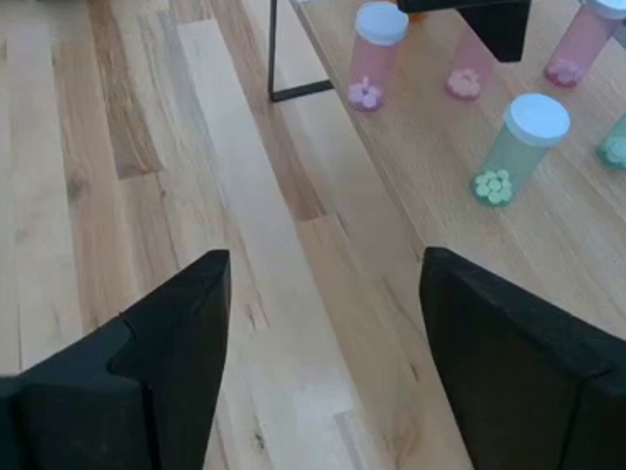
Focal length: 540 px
**Question:** Pulling the white cap seen at [536, 114] to centre it in the picture: is the trailing edge its left or right side?
**Answer:** right

**Question:** Suppose the white cap seen at [536, 114] moved straight down the image without any sideways drift. Would it end up in the left half of the frame?
**Answer:** no

